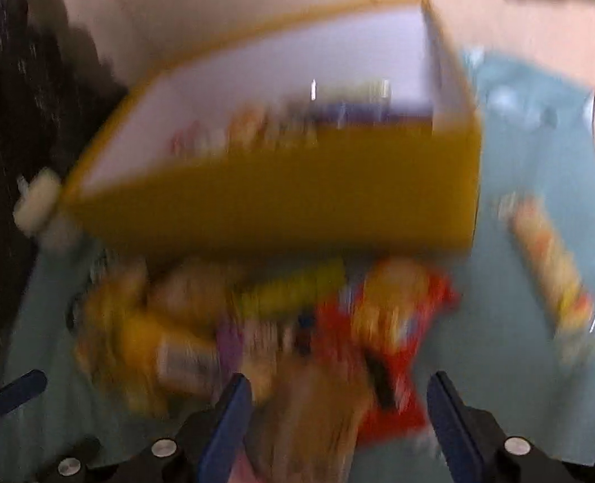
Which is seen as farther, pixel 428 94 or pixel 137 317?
pixel 428 94

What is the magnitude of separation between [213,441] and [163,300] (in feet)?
0.53

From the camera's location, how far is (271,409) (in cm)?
19.1

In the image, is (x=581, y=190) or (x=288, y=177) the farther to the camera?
(x=581, y=190)

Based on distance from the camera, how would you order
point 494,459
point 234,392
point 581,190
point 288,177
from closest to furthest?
point 494,459, point 234,392, point 288,177, point 581,190

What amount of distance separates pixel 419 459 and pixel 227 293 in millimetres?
165

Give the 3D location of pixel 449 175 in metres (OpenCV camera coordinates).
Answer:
(0.075, -0.035, 0.162)

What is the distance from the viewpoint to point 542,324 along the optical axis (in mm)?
178

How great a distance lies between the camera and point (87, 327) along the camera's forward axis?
300mm

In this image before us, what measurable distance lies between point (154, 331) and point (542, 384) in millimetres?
243

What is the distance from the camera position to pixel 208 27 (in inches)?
15.80

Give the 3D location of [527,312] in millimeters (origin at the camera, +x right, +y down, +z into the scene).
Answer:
(149, 42, 187)

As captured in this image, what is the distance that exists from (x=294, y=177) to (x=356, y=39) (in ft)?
0.74

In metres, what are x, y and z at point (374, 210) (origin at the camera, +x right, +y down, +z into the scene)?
(0.044, -0.019, 0.199)

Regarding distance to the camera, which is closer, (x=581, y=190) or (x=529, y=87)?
(x=581, y=190)

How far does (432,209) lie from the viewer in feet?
0.61

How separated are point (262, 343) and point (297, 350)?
0.02 meters

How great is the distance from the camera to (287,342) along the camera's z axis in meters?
0.22

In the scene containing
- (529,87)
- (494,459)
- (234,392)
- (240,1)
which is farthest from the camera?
(240,1)

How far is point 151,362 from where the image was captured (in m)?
0.19

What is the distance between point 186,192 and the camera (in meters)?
0.22

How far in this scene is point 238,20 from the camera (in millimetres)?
390

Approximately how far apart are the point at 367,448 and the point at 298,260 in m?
0.14
